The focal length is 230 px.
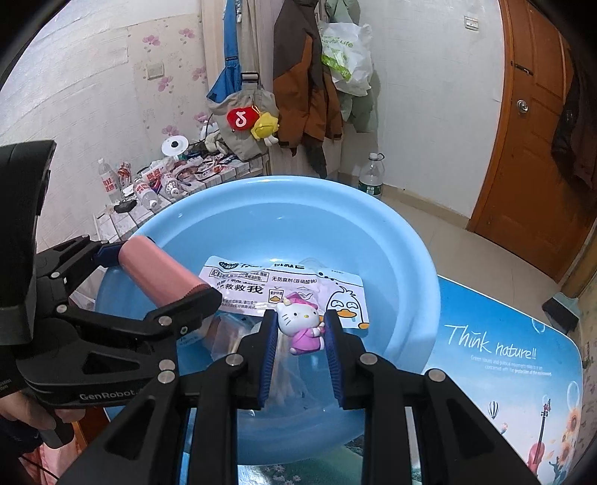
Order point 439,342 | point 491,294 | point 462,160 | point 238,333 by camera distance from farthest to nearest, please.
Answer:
point 462,160, point 491,294, point 439,342, point 238,333

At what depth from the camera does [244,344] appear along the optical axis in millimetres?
91

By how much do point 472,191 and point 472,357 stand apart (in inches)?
53.23

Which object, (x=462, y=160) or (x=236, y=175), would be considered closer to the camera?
(x=236, y=175)

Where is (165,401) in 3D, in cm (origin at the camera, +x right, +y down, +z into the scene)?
(-4.1, 4.4, 5.0)

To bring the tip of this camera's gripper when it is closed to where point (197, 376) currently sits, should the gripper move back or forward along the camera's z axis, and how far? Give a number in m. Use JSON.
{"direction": "back", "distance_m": 0.060}

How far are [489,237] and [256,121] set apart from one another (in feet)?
4.905

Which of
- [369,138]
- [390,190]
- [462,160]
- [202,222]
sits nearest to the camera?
[202,222]

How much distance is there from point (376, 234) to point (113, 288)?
22.9 cm

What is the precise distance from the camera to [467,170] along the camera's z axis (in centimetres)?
101.4

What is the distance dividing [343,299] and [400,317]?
6.2 centimetres

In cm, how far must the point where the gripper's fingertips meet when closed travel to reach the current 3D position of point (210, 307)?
5.7

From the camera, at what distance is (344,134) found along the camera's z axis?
55.07 inches

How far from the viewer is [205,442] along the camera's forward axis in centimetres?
4.1

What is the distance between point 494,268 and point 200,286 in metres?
1.445

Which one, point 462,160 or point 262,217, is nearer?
point 262,217

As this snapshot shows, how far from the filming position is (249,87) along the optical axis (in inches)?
27.76

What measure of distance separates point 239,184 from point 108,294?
0.179 m

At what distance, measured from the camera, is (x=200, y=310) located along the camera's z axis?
0.403ft

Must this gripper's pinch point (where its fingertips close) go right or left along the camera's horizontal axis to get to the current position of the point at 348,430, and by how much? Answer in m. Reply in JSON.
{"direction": "right", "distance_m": 0.019}

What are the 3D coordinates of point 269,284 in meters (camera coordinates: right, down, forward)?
(-0.025, 0.024, 0.192)

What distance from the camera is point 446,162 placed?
1078 millimetres

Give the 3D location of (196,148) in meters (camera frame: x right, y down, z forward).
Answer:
(-0.490, -0.515, 0.925)

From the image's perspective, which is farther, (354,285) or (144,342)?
(354,285)

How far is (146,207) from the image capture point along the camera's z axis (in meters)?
0.686

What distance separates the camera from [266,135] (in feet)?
2.572

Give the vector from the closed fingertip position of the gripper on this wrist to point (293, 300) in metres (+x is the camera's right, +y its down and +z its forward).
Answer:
(-0.004, -0.011, 0.002)
